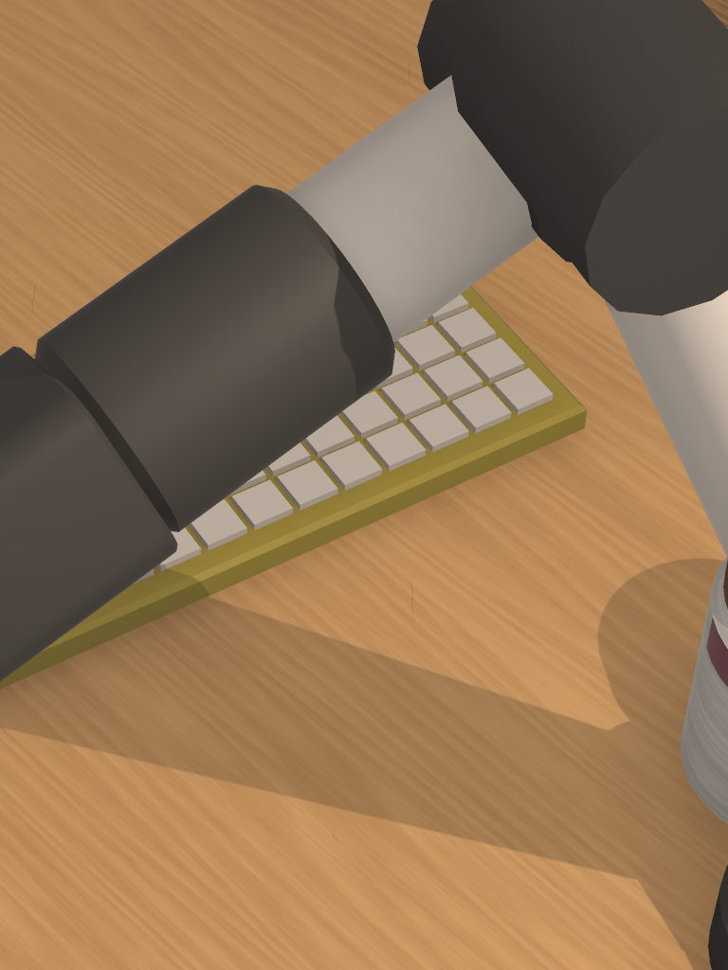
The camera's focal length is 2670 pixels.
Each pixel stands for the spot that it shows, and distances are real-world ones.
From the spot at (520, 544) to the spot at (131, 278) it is 42.0cm.
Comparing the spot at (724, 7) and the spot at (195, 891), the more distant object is the spot at (724, 7).
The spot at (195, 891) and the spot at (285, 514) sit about 15.4cm from each other.
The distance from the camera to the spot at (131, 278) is 57.0cm.
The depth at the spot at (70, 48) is 115.5cm.
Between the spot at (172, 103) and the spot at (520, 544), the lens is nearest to the spot at (520, 544).
